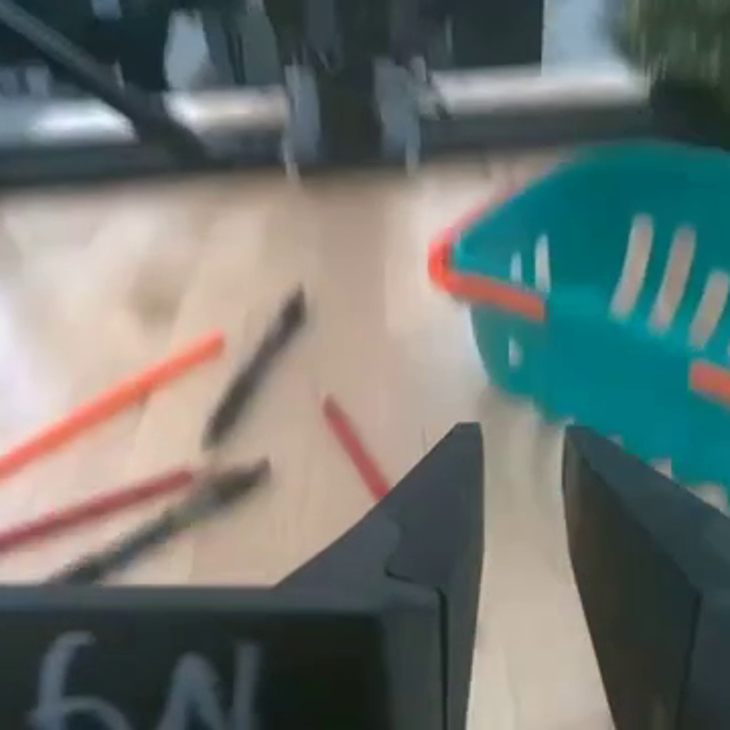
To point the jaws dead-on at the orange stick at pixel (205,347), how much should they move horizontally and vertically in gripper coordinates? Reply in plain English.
In the tool frame, pointing the fingers straight at the orange stick at pixel (205,347) calls for a shift of 169 millimetres left and 79 millimetres down.
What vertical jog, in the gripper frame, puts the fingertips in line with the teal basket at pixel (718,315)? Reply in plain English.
The up/down move of the end effector in its own frame that lines it up with the teal basket at pixel (718,315) is 57 millimetres down.
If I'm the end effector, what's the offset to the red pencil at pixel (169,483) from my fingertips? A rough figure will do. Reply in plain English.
I can touch the red pencil at pixel (169,483) with my fingertips by moving 160 millimetres left, 121 millimetres down and 200 millimetres forward.
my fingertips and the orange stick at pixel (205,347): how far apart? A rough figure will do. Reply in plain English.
Right now, the orange stick at pixel (205,347) is 349 millimetres from the gripper tips.
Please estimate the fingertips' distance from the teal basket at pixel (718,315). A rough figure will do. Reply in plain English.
The straight-line distance between the gripper tips and the teal basket at pixel (718,315) is 333 millimetres.
